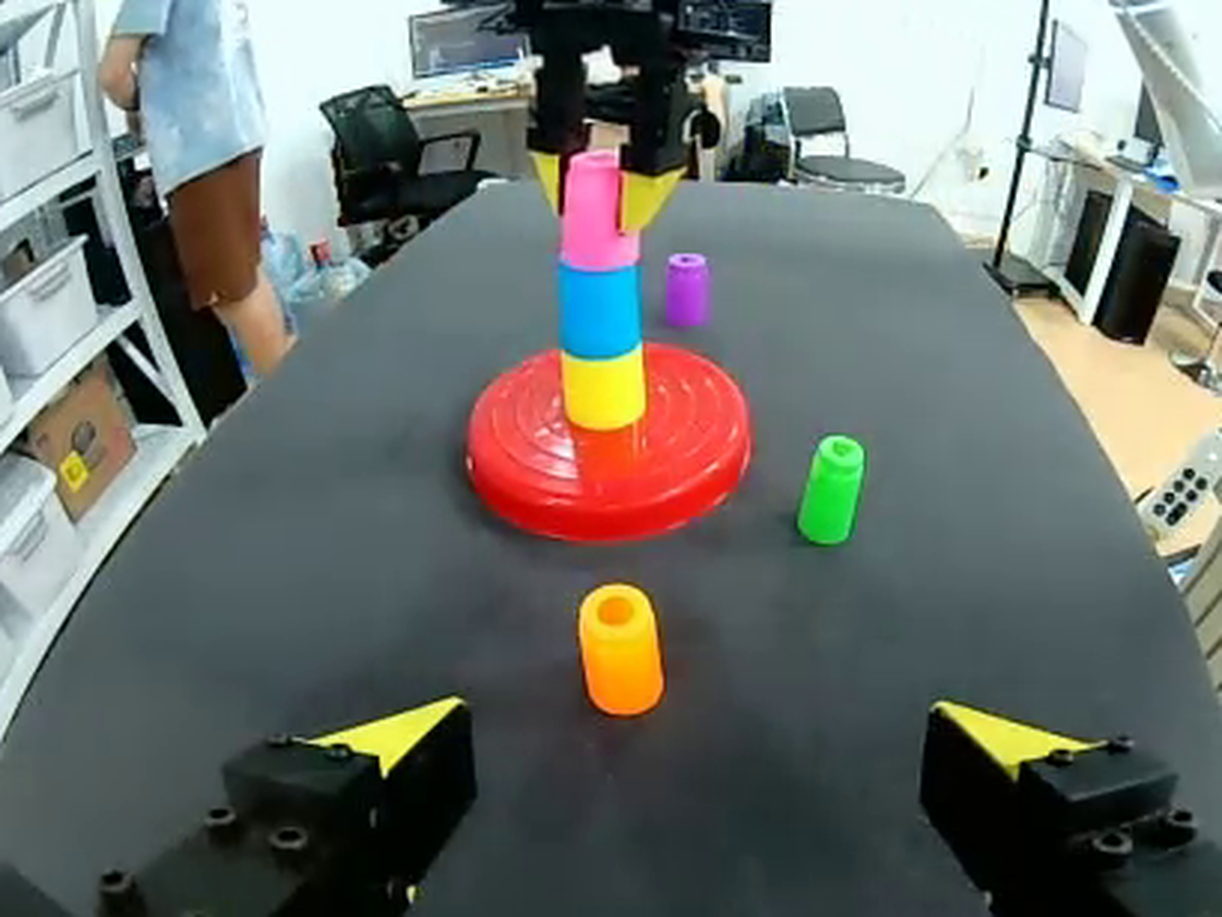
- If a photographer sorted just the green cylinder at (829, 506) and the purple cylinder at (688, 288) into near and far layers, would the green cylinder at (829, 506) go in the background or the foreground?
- The foreground.
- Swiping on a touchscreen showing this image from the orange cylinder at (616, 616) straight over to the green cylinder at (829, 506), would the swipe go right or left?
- Right.
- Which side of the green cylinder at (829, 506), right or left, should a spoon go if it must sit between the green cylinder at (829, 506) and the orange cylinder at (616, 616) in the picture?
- Left.
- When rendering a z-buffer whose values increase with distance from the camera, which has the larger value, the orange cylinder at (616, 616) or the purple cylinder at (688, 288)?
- The purple cylinder.
